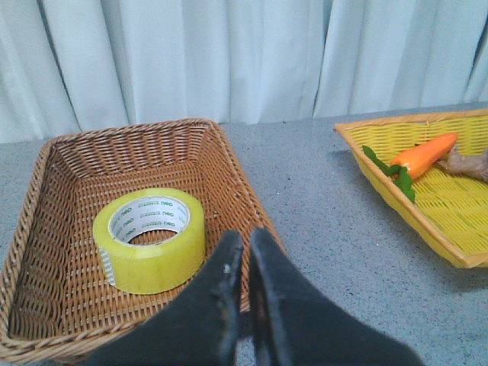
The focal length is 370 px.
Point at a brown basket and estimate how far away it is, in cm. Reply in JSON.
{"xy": [62, 310], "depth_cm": 35.3}
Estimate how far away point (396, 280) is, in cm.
40.4
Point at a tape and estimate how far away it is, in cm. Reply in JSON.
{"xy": [151, 268], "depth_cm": 34.4}
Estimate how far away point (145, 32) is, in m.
0.577
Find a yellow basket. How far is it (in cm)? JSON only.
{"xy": [447, 213], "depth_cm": 48.7}
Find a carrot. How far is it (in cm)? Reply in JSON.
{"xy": [417, 159], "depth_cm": 52.5}
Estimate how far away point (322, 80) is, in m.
0.685
